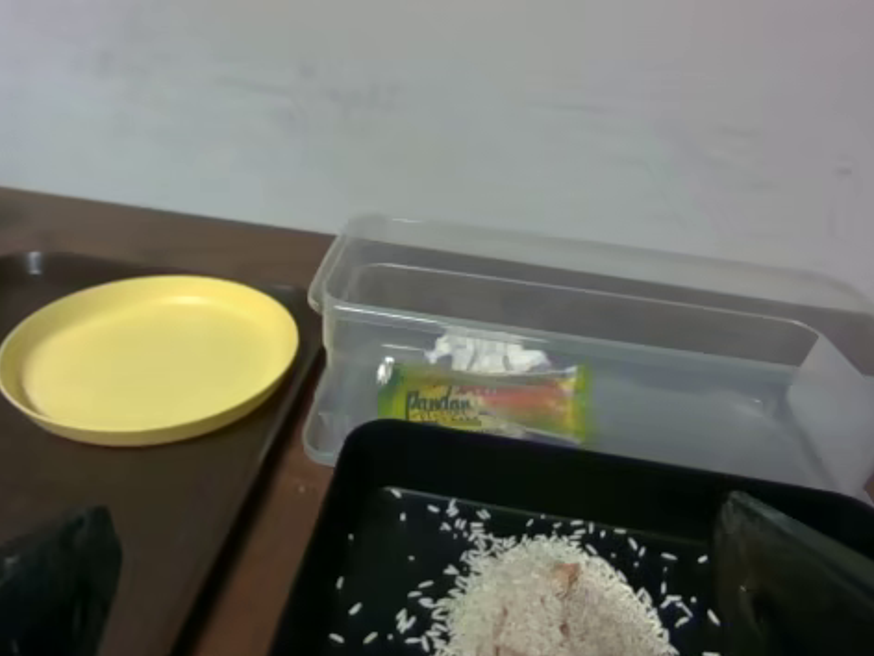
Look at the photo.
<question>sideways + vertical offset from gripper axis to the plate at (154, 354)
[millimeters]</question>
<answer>Go 169 mm to the left and 112 mm down.</answer>
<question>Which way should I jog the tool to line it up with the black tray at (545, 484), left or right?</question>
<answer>Right, that's it.</answer>
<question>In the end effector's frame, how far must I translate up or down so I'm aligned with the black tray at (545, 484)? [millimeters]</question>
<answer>Move 127 mm down.</answer>
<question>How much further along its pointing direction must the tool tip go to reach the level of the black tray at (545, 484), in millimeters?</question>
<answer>I'd say 175 mm.</answer>
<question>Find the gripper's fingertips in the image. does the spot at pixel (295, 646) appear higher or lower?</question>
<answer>In the image, the spot at pixel (295, 646) appears lower than the gripper's fingertips.</answer>
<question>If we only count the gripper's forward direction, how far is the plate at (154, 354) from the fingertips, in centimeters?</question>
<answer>Estimated 28.9 cm.</answer>
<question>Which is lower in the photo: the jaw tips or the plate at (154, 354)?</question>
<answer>The jaw tips are lower in the photo.</answer>
